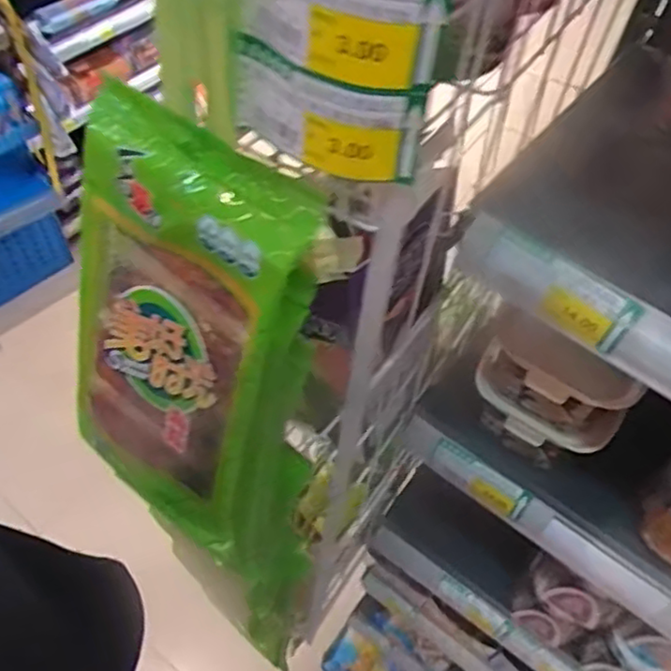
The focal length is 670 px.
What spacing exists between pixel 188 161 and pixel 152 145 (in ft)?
0.069

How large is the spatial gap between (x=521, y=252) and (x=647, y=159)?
126mm

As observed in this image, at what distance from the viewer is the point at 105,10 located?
1637 mm

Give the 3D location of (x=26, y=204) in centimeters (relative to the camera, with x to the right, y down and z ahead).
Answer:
(-70.8, -30.0, 154.0)

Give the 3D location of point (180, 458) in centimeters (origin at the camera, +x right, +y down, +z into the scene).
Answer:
(-9.0, 7.1, 38.9)

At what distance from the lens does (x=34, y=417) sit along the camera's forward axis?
182.8 cm

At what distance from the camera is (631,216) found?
410 mm

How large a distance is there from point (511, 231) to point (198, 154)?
0.186 meters

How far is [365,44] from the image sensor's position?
0.226m

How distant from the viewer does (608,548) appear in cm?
53.7

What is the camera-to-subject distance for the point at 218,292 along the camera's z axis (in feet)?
1.033

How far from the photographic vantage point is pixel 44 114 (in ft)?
4.680

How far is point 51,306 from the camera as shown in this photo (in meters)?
1.812

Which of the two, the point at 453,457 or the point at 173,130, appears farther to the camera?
the point at 453,457

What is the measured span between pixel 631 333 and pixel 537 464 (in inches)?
8.78

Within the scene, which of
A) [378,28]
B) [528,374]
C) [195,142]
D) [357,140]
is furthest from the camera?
[528,374]

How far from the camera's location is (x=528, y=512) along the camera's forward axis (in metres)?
0.564

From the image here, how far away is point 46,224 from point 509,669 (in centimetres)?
148.7

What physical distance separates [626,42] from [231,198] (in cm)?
40.0

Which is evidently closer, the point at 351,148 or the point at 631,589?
the point at 351,148

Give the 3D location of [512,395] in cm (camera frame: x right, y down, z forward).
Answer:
(14.1, 4.7, 53.5)

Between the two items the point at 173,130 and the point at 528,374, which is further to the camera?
the point at 528,374

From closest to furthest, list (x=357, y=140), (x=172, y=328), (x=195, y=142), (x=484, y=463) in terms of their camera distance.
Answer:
(x=357, y=140)
(x=195, y=142)
(x=172, y=328)
(x=484, y=463)
